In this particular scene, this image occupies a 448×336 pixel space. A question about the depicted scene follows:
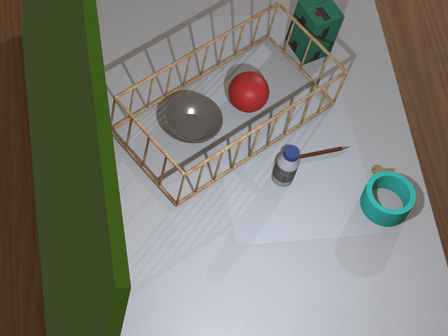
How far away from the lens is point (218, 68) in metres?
2.437

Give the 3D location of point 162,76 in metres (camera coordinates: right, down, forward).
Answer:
(-0.123, -0.184, 2.403)

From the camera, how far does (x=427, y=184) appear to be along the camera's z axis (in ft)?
10.493

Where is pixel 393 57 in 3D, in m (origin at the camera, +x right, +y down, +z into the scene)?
(0.486, -0.317, 3.416)

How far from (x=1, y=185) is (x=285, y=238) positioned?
0.998 meters

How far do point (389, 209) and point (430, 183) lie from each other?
96.7 centimetres

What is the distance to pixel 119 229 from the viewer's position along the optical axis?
1552 mm

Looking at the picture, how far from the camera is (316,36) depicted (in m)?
2.404

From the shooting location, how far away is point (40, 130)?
2708 mm

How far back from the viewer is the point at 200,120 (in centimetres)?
235.6

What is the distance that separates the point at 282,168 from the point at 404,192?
0.251m

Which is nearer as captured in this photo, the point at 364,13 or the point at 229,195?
the point at 229,195

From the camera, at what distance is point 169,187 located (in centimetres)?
226.7

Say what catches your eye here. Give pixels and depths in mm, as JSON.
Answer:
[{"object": "bottle", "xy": [286, 166], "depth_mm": 2253}, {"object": "pen", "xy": [322, 152], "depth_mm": 2360}]

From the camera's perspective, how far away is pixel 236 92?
2.338m

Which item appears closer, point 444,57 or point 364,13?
point 364,13

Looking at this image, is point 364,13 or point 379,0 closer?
point 364,13

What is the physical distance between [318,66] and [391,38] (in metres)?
1.025
